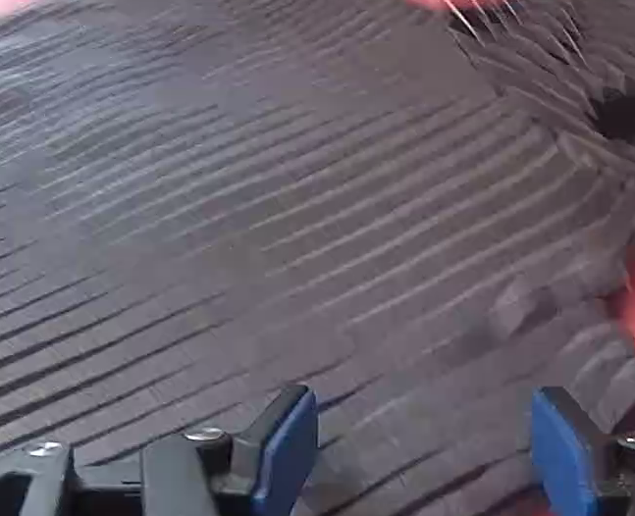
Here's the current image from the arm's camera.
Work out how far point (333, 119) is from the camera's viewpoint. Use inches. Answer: About 10.3 inches
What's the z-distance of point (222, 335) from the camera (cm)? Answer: About 19.2 centimeters
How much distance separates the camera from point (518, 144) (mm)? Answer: About 241 millimeters
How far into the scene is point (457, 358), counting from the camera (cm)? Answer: About 17.9 centimeters
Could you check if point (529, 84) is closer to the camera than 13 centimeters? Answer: No
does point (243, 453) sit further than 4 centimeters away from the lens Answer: Yes
